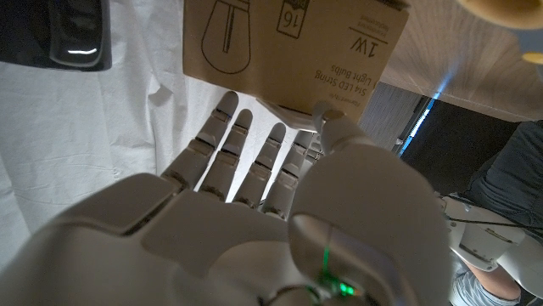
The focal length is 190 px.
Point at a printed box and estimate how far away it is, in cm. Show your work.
Pixel: (288, 51)
Edge pixels: (184, 59), (388, 59)
Span in pixels = 388 - 184 = 204 px
Physical span ≈ 15.2 cm
Depth = focal length · physical span / span in pixels = 190 · 15.2 / 204 = 14.2 cm
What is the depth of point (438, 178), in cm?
154.3
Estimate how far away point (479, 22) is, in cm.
12.2
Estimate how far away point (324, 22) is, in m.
0.131
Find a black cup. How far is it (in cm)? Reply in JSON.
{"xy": [76, 34], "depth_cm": 10.9}
